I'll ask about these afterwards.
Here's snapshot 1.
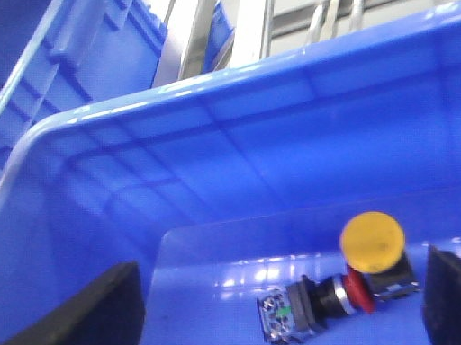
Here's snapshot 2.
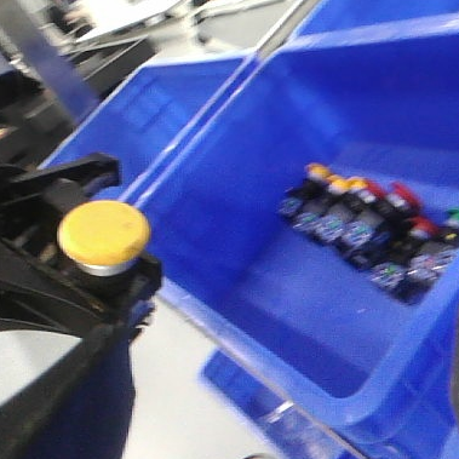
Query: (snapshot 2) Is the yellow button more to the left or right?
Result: left
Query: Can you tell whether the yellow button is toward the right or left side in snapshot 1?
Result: right
